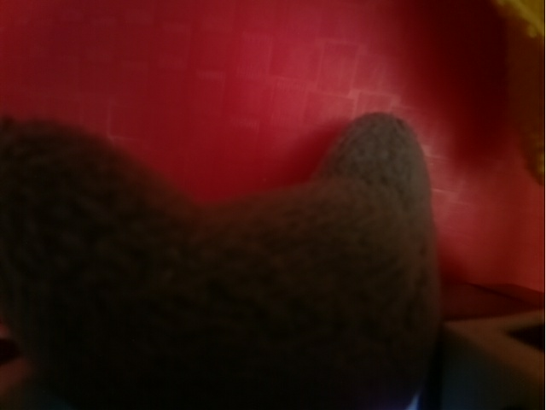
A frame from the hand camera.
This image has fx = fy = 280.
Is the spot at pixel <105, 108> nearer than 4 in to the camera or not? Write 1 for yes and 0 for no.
1
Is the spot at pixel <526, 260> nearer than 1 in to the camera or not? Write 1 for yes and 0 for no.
0
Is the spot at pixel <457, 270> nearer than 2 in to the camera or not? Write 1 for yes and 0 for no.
0
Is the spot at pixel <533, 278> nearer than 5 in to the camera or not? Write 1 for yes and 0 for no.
1
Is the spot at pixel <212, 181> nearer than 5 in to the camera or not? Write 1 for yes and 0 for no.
1
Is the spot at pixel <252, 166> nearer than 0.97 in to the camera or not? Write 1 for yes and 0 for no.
0
